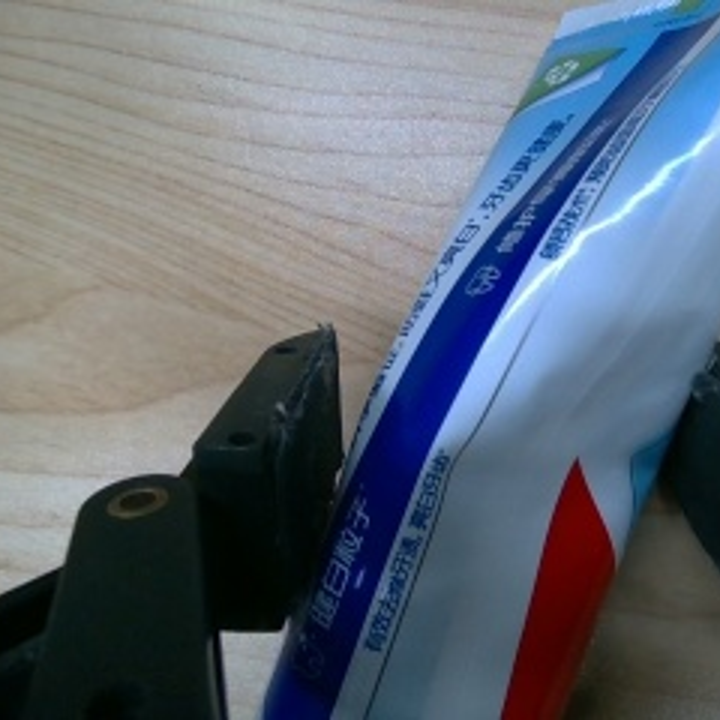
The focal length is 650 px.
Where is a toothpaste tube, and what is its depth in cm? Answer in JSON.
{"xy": [553, 346], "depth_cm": 7.4}
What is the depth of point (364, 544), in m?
0.074
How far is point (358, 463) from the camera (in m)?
0.073
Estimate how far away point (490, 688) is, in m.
0.078
